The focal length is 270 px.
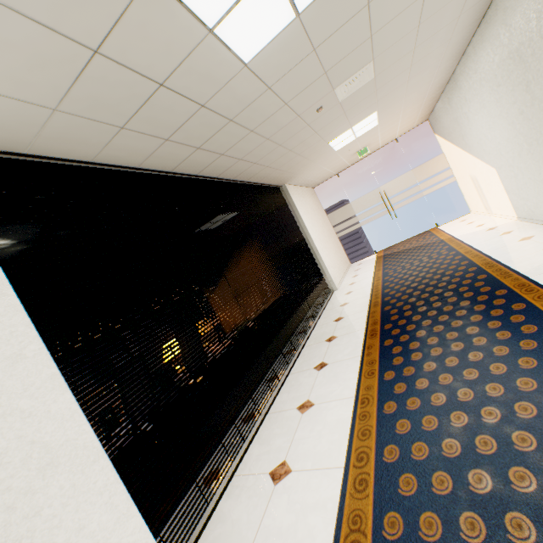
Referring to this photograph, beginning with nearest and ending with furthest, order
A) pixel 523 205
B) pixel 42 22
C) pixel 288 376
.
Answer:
pixel 42 22 → pixel 288 376 → pixel 523 205

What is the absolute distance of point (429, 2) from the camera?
2607 millimetres

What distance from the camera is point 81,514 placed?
54.9 inches

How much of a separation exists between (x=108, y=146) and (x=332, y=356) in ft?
10.9

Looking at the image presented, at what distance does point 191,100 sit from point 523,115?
168 inches

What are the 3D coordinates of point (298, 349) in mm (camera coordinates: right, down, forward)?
(431, 1251, 4375)

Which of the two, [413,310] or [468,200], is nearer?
[413,310]

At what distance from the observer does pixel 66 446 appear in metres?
1.45

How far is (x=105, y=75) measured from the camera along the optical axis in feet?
5.55

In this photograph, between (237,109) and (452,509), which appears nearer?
(452,509)

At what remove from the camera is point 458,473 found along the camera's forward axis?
1.48m

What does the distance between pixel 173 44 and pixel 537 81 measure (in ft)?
12.9

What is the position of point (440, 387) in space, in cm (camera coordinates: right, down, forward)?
(133, 91, 213)

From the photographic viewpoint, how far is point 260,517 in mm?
1830

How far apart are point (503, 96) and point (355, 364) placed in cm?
428

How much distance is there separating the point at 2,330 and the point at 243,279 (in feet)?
8.63

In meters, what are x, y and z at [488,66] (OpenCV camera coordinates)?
(3.07, -2.90, 3.84)

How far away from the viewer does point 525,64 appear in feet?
10.3

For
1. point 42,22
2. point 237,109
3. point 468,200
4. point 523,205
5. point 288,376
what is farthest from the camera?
point 468,200

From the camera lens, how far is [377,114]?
16.7 ft

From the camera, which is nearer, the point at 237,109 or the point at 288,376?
the point at 237,109

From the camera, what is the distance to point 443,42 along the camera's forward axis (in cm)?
358

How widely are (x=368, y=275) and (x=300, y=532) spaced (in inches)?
231
